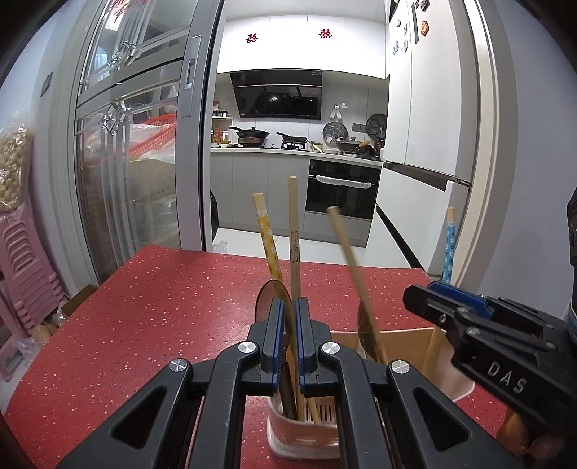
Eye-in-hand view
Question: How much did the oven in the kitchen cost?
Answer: Can't tell from the photo.

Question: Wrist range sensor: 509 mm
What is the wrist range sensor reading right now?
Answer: The wrist range sensor reads 509 mm.

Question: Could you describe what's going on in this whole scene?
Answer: A black gripper reaches over a red speckled tabletop towards a pale holder with long-handled utensils standing in it. Behind it, a doorway with a grey frame opens onto a kitchen with white and grey cabinets, a built-in oven and pans on the counter. Pink plastic stools are stacked off to the left.

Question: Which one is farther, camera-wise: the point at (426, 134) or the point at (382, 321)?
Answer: the point at (426, 134)

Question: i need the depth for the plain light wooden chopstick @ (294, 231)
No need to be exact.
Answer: Approximately 145 millimeters.

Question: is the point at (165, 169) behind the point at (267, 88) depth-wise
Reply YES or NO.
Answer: NO

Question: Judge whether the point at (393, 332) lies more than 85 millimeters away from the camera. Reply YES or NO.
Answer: YES

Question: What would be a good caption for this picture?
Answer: Gripper reaching towards a utensil holder

